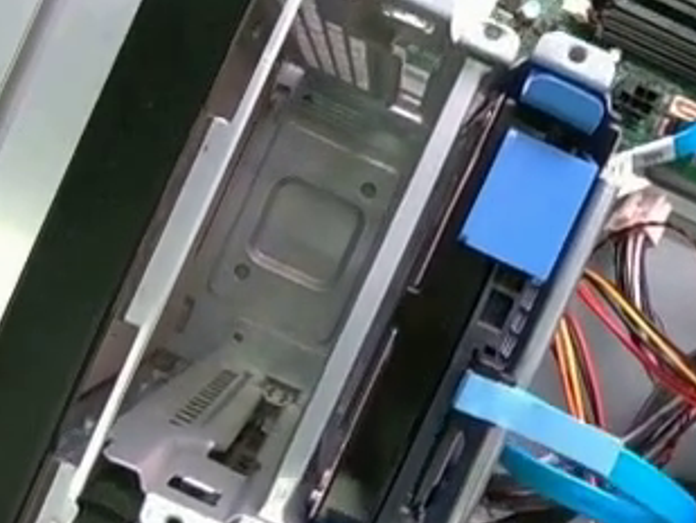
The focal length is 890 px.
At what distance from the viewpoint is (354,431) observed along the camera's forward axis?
0.629ft

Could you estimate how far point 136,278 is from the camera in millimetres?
175

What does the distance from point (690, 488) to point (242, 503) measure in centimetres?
20.8

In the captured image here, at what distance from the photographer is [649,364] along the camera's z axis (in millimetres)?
265

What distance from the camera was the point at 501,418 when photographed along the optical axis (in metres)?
0.179

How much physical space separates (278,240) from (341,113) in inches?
2.11

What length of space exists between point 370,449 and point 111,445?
57mm

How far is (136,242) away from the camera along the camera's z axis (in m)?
0.172

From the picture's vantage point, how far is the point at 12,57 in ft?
1.140

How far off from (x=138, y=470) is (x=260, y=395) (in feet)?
0.383

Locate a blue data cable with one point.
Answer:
(607, 483)

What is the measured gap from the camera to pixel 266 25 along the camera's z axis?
17.7cm

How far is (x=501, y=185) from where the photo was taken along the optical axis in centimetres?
18.4

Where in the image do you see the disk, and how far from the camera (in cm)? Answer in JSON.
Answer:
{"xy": [438, 364], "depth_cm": 19.1}

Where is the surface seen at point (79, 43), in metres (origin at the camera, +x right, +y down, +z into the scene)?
(-0.104, -0.085, 0.346)

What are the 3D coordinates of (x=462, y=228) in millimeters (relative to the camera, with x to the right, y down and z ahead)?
(24, -7, 188)

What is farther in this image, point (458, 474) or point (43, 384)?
point (458, 474)

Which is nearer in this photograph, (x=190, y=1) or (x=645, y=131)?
(x=190, y=1)

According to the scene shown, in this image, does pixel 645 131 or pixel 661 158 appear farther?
pixel 645 131
